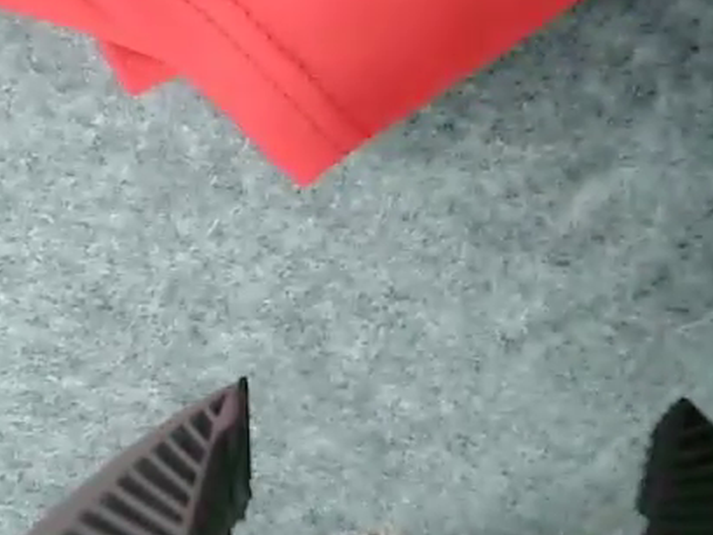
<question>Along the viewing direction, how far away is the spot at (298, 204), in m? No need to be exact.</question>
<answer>0.18 metres</answer>
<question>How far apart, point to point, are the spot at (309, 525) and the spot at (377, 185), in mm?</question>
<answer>103 millimetres</answer>
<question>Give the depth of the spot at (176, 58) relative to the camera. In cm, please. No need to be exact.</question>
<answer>14 centimetres</answer>
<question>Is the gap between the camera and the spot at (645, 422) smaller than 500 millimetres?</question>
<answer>Yes</answer>
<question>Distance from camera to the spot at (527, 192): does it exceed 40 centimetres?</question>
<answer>No</answer>
